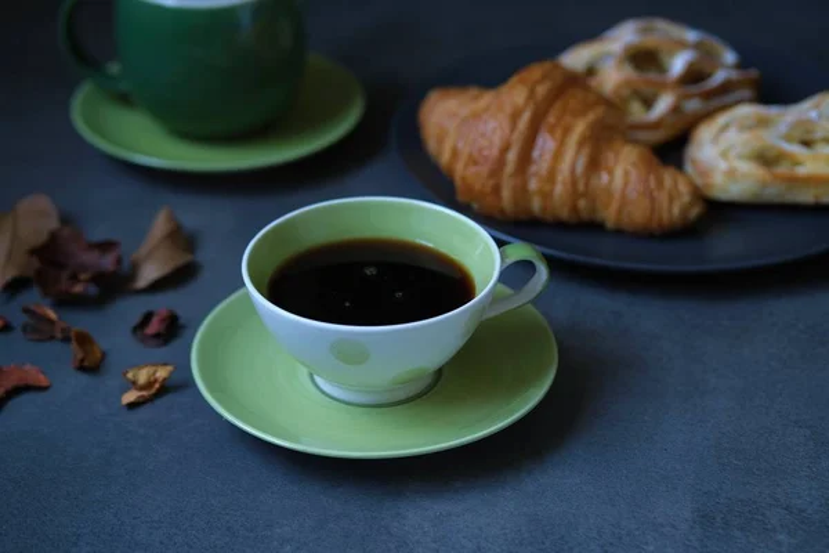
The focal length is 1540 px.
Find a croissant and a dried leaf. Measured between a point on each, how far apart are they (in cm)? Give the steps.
Croissant: at (551, 155), depth ≈ 73.0 cm
Dried leaf: at (75, 264), depth ≈ 71.1 cm
Offset in the image plane ≈ 22.7 cm
Depth offset = 73.0 - 71.1 = 1.9 cm
Total distance = sqrt(offset in the image plane^2 + depth offset^2) = sqrt(22.7^2 + 1.9^2) = 22.8 cm
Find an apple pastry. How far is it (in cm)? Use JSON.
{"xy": [662, 75], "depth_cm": 81.8}
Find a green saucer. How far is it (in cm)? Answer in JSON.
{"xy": [370, 430], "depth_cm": 59.0}
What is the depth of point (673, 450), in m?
0.606
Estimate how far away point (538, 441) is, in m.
0.609
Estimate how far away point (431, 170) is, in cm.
77.1
